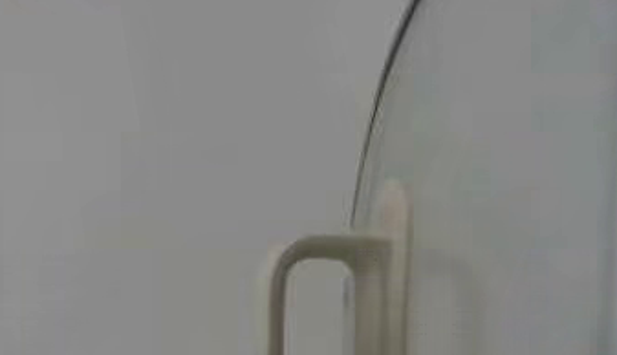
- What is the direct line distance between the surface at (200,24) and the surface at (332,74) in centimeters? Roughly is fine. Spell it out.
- Fourteen centimetres.
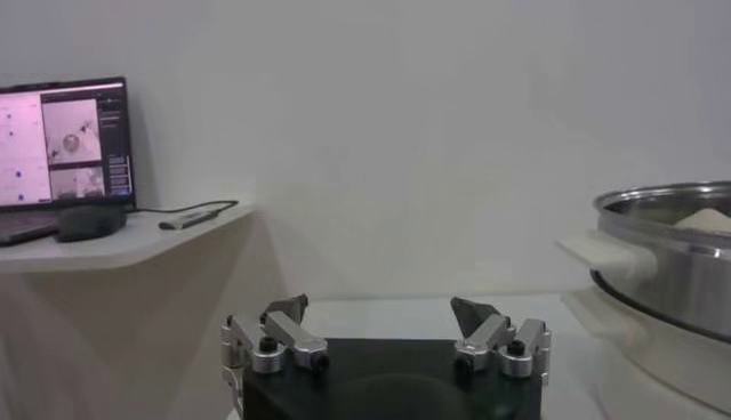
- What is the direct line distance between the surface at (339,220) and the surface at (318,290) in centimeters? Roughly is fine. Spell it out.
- Fifteen centimetres.
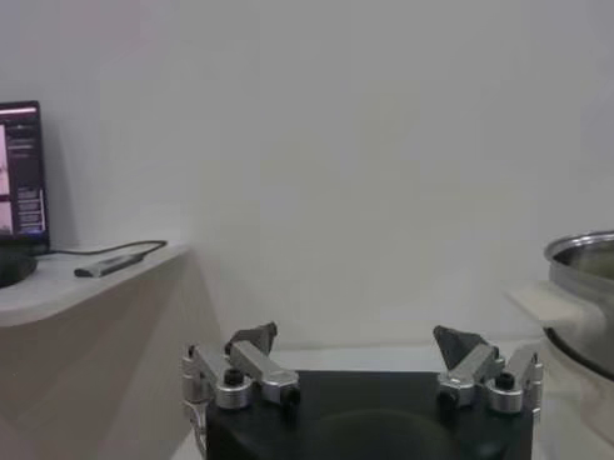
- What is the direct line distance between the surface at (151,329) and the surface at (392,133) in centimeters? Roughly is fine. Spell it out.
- Fifty-five centimetres.
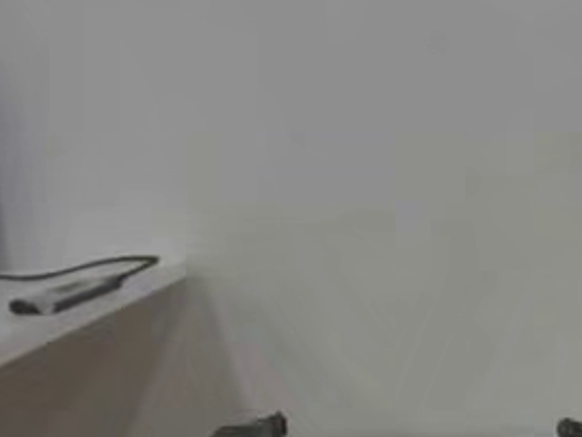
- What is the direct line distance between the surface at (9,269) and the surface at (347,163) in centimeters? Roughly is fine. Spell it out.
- Thirty-eight centimetres.
